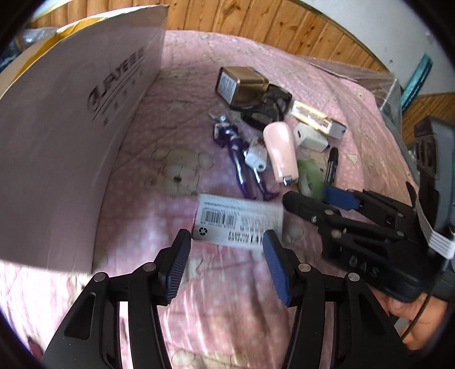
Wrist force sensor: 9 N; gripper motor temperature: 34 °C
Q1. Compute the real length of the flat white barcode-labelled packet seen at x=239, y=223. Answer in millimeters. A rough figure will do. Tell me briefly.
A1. around 67 mm

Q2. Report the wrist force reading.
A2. The wrist force sensor reads 9 N.

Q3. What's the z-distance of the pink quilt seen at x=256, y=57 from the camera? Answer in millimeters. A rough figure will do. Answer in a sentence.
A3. It's 349 mm away.

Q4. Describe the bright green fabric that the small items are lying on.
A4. The fabric under the small items is pink with a pale pattern, not bright green.

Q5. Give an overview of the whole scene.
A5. A group of small items, including a flat whitish packet, a pink object and something dark purple, lies on a pink patterned fabric. A large pale box stands on the left, and a black gripper reaches in from the right beside a green object. Two dark gripper fingers show at the bottom edge, and wooden slats are visible at the top.

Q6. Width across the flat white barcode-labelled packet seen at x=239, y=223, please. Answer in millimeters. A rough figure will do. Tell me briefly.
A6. 37 mm or so.

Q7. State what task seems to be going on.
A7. Small items on the patterned fabric seem to be being picked up, perhaps to go into the large open box.

